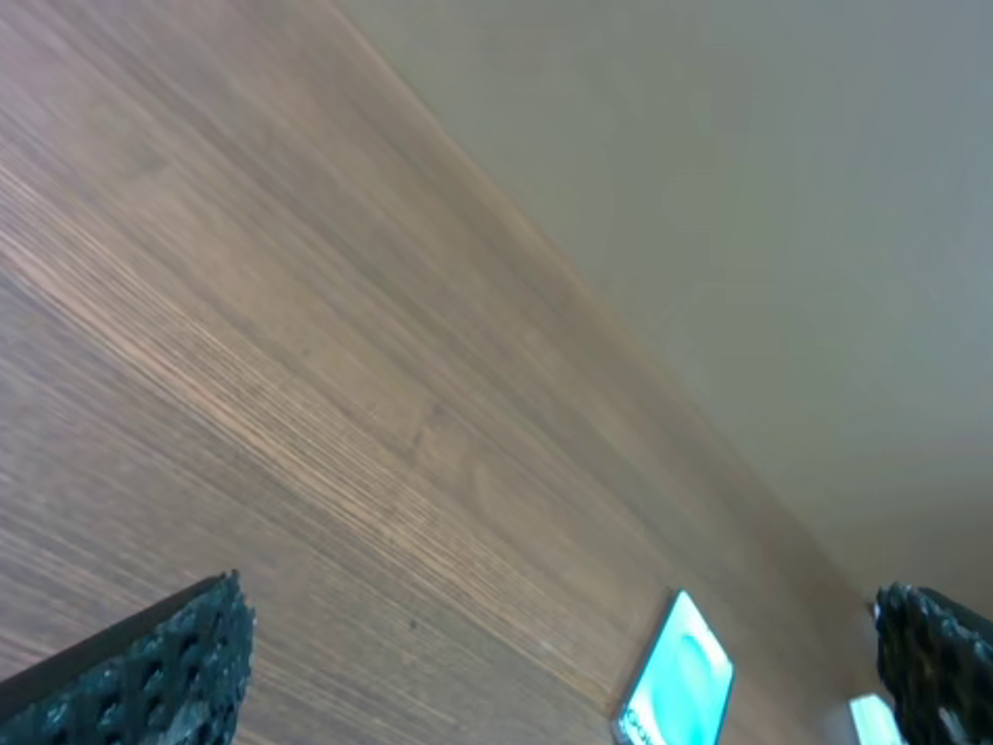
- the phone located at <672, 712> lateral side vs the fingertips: Right
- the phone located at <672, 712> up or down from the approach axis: Down
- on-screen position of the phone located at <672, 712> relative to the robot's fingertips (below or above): Below
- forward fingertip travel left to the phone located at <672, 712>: 19 centimetres
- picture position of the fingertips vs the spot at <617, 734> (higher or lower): Higher
